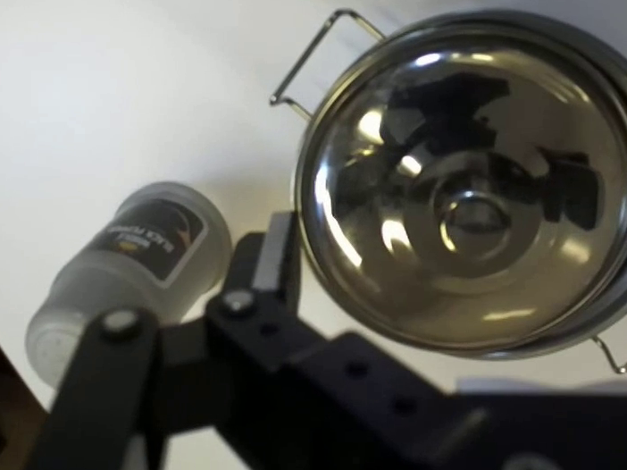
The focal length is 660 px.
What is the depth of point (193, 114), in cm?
23.2
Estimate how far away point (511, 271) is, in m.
0.177
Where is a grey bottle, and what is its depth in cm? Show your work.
Pixel: (146, 253)
Edge pixels: (35, 373), (212, 204)
Size in pixels = √((212 - 35)² + (373 - 204)²) = 245 px
Real size ≈ 8.0 cm
Depth = focal length · real size / size in pixels = 660 · 8.0 / 245 = 21.6 cm
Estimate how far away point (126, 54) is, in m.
0.230
